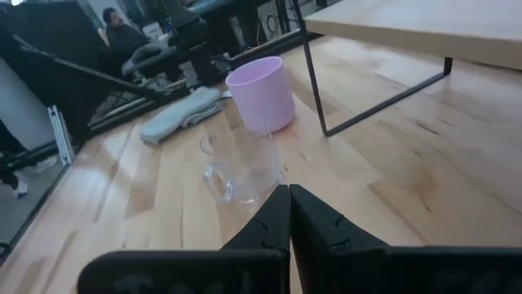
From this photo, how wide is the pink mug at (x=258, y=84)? From the image, the width of the pink mug at (x=258, y=84) is estimated at 8.0 centimetres.
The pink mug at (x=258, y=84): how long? Measured along its longest side, the pink mug at (x=258, y=84) is about 11.5 centimetres.
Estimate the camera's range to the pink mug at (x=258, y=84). The depth of the pink mug at (x=258, y=84) is 34.2 centimetres.
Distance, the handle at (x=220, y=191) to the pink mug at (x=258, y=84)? Going straight from the handle at (x=220, y=191) to the pink mug at (x=258, y=84) covers 14.4 centimetres.
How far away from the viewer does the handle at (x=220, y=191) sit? The handle at (x=220, y=191) sits 33.2 centimetres from the camera.
